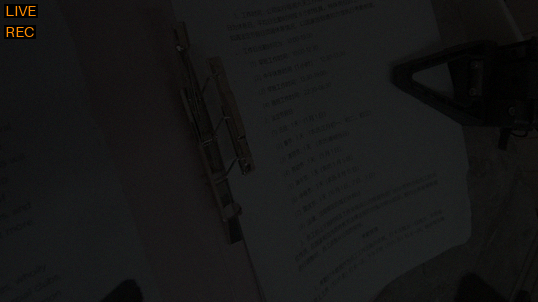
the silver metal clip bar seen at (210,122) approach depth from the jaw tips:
11.4 cm
